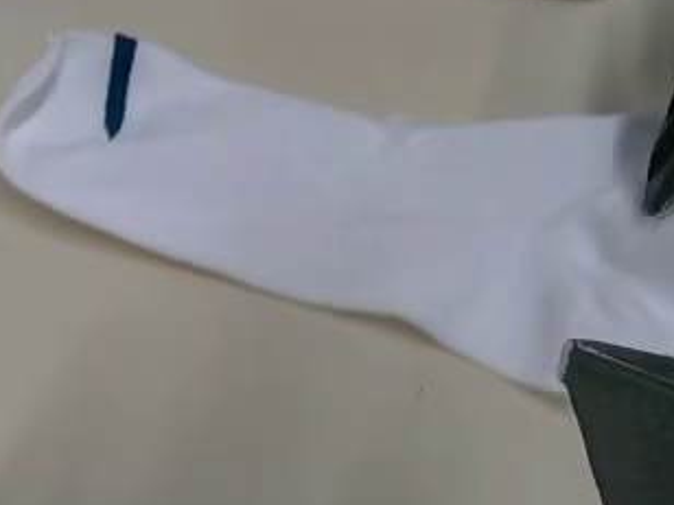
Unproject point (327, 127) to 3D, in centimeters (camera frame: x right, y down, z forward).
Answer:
(-0.4, -4.0, 28.2)

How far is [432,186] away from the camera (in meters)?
0.271

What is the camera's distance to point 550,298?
0.244 metres

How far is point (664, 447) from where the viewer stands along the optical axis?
0.085m

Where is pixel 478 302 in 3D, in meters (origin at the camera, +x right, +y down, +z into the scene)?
(0.037, 0.014, 0.244)

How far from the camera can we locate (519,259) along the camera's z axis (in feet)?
0.832

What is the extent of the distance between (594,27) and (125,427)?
0.266 m

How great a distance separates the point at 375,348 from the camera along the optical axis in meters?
0.230

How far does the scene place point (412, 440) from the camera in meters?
0.211

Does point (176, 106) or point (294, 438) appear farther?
point (176, 106)

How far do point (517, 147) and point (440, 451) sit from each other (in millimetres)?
115

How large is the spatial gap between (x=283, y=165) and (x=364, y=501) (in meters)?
0.112

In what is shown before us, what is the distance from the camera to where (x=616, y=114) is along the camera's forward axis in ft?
1.067

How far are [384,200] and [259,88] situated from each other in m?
0.061

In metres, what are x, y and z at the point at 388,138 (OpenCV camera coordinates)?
(0.015, -0.036, 0.282)

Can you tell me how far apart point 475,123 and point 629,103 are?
0.059m

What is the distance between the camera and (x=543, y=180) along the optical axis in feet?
0.912

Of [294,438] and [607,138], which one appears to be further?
[607,138]

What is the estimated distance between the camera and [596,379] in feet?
0.323

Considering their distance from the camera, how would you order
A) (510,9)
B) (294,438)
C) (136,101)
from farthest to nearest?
1. (510,9)
2. (136,101)
3. (294,438)

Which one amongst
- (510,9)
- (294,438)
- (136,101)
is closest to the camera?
(294,438)

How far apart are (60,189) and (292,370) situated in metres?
0.089
